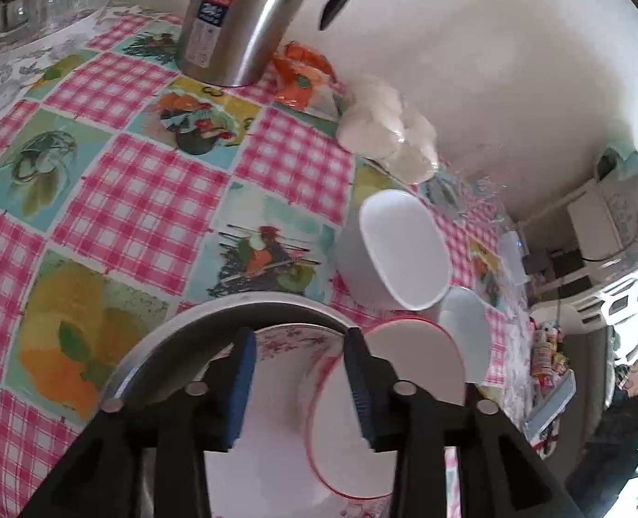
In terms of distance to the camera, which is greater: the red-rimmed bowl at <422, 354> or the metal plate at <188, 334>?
The red-rimmed bowl
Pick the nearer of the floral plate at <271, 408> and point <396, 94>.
The floral plate at <271, 408>
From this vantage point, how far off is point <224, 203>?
23.6cm
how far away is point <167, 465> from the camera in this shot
4.4cm
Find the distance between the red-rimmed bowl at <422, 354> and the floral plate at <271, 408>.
10.1cm
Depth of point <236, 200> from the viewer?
24.2cm
